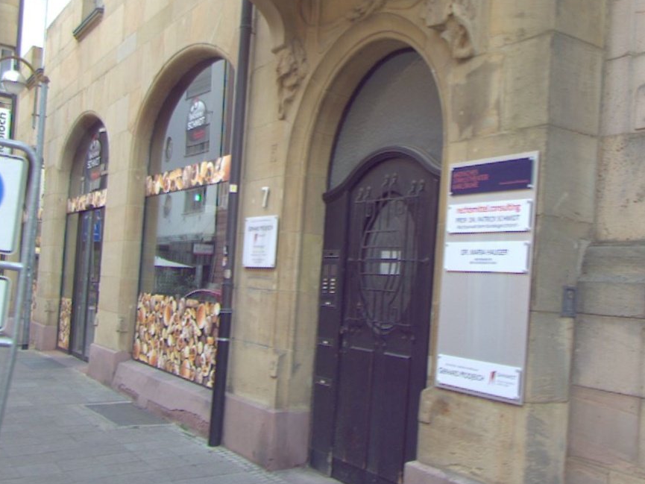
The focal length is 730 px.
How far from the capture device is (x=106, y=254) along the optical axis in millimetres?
9511

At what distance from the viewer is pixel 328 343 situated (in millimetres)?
5594

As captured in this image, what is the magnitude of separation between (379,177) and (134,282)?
5005mm

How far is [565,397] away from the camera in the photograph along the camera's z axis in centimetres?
364

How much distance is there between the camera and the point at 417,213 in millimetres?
4755

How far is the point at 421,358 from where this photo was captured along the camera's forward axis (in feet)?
13.9

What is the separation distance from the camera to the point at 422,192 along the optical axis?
4.78 metres

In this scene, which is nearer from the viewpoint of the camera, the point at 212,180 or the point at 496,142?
the point at 496,142

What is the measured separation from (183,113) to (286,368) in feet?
11.5

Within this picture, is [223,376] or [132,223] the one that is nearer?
[223,376]

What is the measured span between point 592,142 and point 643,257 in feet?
2.19

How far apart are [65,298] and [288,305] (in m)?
7.63

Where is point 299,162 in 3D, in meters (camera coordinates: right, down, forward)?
(-0.18, -0.59, 5.74)

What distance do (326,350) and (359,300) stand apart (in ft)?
2.35

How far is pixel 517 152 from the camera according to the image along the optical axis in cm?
367

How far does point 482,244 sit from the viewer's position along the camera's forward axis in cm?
384

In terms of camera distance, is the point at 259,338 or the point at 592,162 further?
the point at 259,338

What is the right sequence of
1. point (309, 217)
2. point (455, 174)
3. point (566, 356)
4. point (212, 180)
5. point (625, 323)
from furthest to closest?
point (212, 180) > point (309, 217) > point (455, 174) > point (566, 356) > point (625, 323)

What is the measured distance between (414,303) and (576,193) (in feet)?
4.52

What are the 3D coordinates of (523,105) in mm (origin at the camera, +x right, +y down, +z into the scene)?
(992, -646, 3657)

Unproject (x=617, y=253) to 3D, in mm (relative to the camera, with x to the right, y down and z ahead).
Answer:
(1432, 56, 3576)

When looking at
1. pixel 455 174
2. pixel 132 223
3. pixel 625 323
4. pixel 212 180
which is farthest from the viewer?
pixel 132 223

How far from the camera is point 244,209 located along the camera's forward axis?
620 centimetres
